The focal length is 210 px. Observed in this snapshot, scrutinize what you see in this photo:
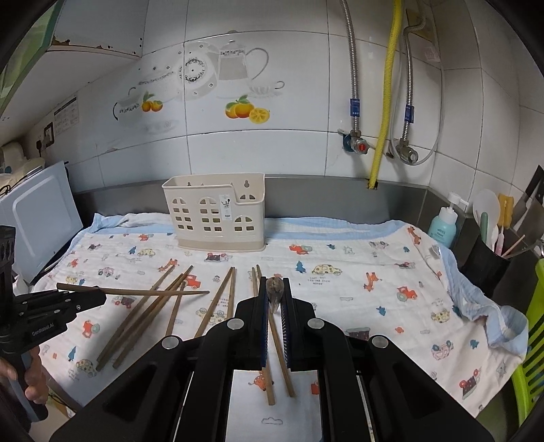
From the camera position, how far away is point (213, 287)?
0.333 metres

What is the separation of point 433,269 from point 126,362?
22.45 inches

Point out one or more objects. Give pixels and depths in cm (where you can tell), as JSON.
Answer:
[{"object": "cream utensil holder", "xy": [214, 211], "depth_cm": 37.0}, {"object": "teal soap bottle", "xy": [442, 228], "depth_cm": 34.2}, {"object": "white appliance", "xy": [37, 218]}, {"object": "green rack", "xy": [530, 357]}]

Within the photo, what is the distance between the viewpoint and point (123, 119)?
0.397m

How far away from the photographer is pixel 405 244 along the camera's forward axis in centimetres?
41.4

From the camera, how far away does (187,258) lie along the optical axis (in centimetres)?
39.6

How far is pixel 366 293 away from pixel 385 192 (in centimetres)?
28.9

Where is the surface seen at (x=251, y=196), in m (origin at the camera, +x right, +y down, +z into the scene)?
(-0.039, -0.070, 0.409)

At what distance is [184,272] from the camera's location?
1.191 ft

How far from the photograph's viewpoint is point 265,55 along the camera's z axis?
33.6 cm

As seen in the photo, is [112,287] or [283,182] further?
[283,182]

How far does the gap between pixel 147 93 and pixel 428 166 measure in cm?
77.0

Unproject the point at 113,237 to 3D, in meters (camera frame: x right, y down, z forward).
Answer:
(-0.435, 0.016, 0.457)

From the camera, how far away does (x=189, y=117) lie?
1.353 ft

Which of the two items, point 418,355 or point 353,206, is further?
point 353,206

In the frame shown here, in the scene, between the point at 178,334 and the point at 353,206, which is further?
the point at 353,206

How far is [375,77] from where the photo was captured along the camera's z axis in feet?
1.111

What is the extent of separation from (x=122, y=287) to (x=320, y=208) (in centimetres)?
47.6
